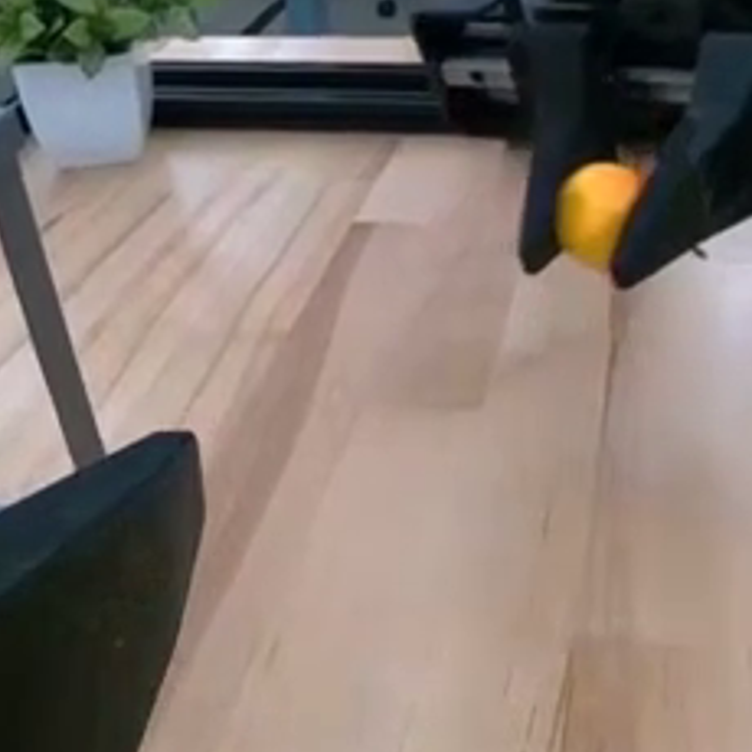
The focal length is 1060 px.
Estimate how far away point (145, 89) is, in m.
0.634
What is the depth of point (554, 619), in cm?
32.3
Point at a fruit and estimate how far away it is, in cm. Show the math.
Pixel: (599, 194)
Edge pixels: (573, 256), (610, 165)
Size in pixels = sqrt((610 - 573)^2 + (256 - 165)^2) = 98 px
Actual size: about 2.8 cm
Distance = focal length * actual size / size in pixels = 1060 * 2.8 / 98 = 30.3 cm
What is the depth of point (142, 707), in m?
0.092
